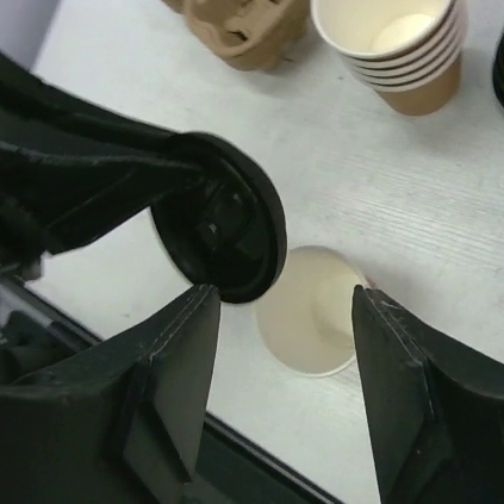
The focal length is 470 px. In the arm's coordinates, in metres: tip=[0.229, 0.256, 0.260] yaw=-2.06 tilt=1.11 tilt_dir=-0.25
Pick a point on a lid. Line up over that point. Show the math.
Lid: at (222, 230)
Spot straight below the gripper: (424, 293)
Gap right in the picture ≈ -0.061 m
Gap up in the picture ≈ 0.028 m
Picture right, in the arm's axes = (cos(yaw), sin(yaw)) = (cos(-2.06), sin(-2.06)) = (-0.470, -0.883)
Picture up, in the arm's axes = (-sin(yaw), cos(yaw)) = (0.883, -0.470)
Move = gap right × picture right + gap up × picture up = -0.061 × (-0.470, -0.883) + 0.028 × (0.883, -0.470) = (0.053, 0.041) m
New position = tip + move = (0.229, 0.256) + (0.053, 0.041) = (0.282, 0.297) m
Distance to move = √(0.053² + 0.041²) = 0.067 m
Already lined up (within 0.02 m)? 0.067 ≥ 0.02, so no
